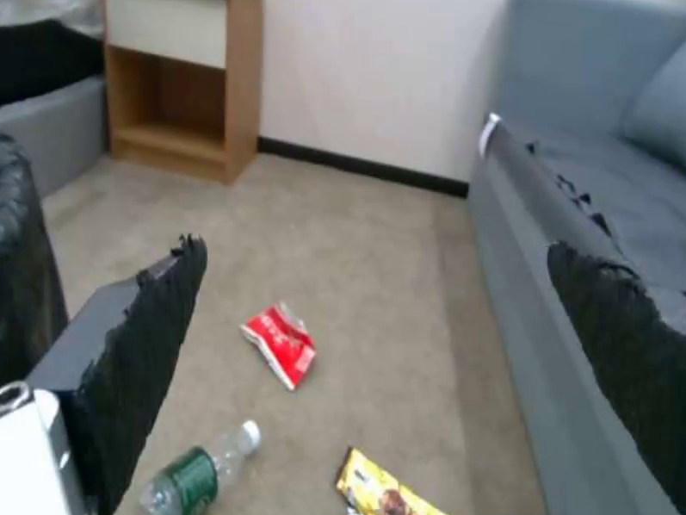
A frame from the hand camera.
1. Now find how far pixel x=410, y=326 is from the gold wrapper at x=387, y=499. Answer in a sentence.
They're about 39 cm apart.
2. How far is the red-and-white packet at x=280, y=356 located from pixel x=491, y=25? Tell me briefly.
Roughly 116 cm.
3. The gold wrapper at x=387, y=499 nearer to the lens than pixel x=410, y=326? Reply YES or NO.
YES.
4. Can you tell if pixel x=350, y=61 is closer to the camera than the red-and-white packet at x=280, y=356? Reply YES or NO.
NO.
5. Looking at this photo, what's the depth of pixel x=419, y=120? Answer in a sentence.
It's roughly 155 cm from the lens.
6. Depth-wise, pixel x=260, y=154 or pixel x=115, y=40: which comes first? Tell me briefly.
Pixel x=115, y=40, by the look of it.
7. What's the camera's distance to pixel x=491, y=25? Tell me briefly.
142 cm.
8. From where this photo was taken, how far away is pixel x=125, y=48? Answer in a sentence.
I'd estimate 134 cm.
